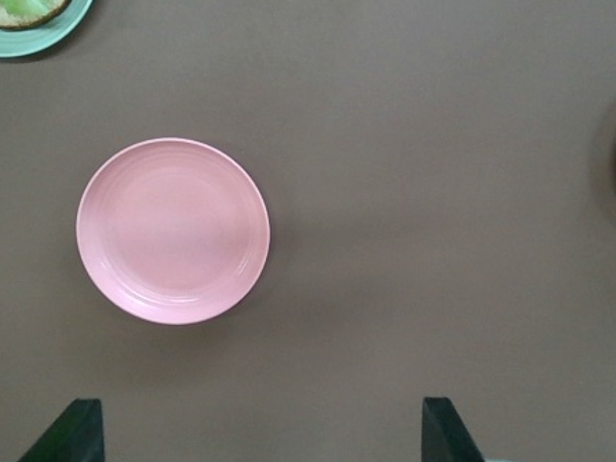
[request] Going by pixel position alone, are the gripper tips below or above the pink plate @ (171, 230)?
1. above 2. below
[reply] 2
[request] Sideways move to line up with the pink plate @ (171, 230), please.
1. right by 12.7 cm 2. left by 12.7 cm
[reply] 2
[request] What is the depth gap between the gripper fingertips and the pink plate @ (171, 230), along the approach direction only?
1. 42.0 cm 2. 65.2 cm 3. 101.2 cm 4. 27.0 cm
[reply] 1
